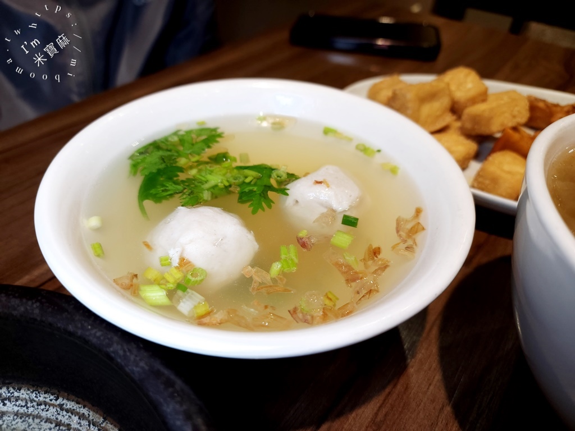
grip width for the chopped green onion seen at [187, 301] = 1 cm.
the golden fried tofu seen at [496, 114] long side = 4 cm.
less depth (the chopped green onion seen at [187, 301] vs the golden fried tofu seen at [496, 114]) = The chopped green onion.
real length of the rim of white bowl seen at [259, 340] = 14 cm.
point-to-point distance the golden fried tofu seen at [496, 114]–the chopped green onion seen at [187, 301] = 21 cm.
